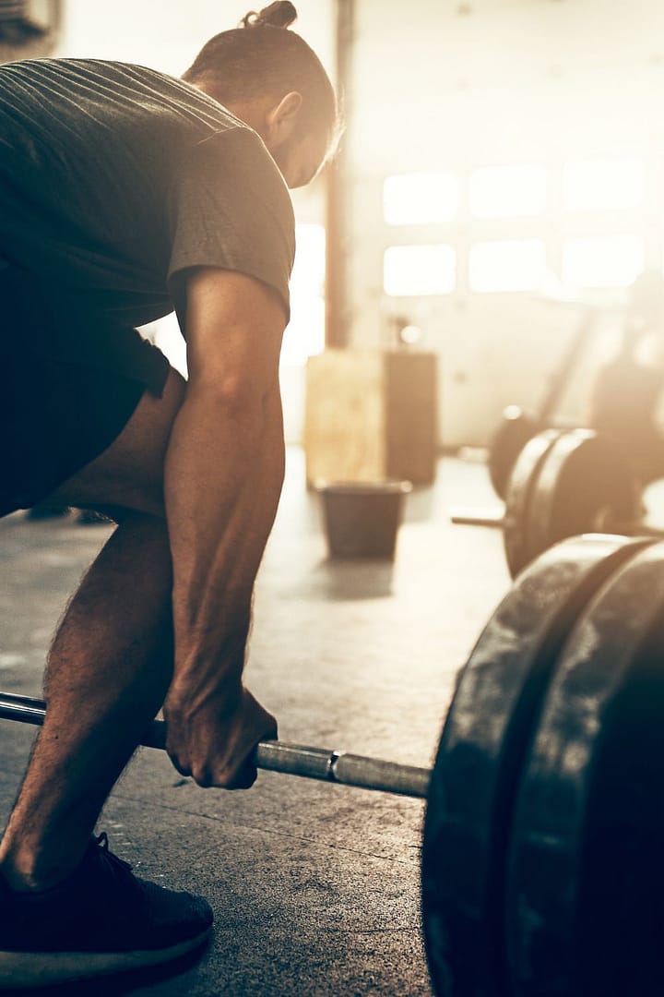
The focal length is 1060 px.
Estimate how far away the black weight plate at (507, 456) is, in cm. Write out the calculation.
Opposite edges: (534, 418), (495, 493)
True span ~ 32.6 cm
Span in the image = sqrt((534 - 495)**2 + (493 - 418)**2) = 85 px
Distance = focal length * true span / span in the image = 1060 * 32.6 / 85 = 406.5 cm
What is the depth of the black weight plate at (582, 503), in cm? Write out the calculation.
Opposite edges: (601, 437), (527, 561)
True span ~ 34.7 cm
Span in the image = sqrt((601 - 527)**2 + (561 - 437)**2) = 144 px
Distance = focal length * true span / span in the image = 1060 * 34.7 / 144 = 255.4 cm
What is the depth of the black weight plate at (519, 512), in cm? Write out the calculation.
Opposite edges: (547, 430), (512, 580)
True span ~ 36.4 cm
Span in the image = sqrt((547 - 512)**2 + (580 - 430)**2) = 154 px
Distance = focal length * true span / span in the image = 1060 * 36.4 / 154 = 250.5 cm
